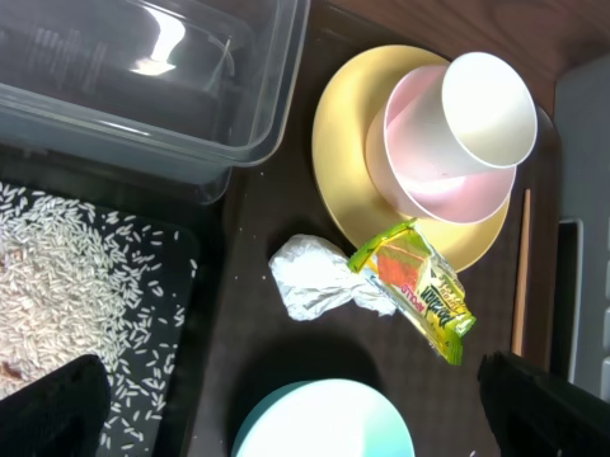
[request] Could you work out the 3D offset from the gripper's fingertips to the snack wrapper? Three numbers please, in centimeters, along the camera axes: x right, y down, z forward.
[reply] 7.4, -1.2, 18.4
